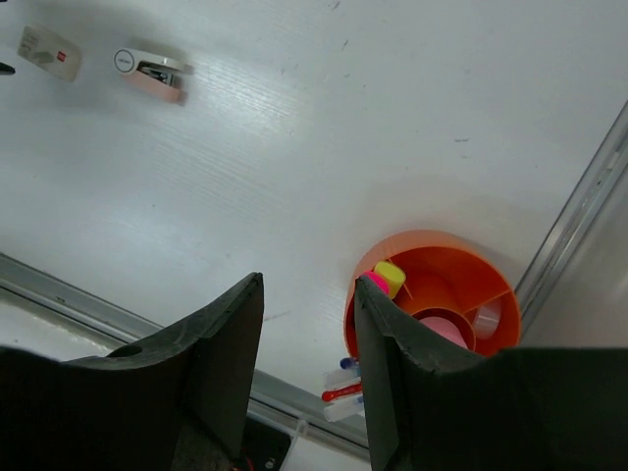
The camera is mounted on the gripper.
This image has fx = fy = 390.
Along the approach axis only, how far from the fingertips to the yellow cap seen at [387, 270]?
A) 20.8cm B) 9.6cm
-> B) 9.6cm
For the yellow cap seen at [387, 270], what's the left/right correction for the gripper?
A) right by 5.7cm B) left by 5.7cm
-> A) right by 5.7cm
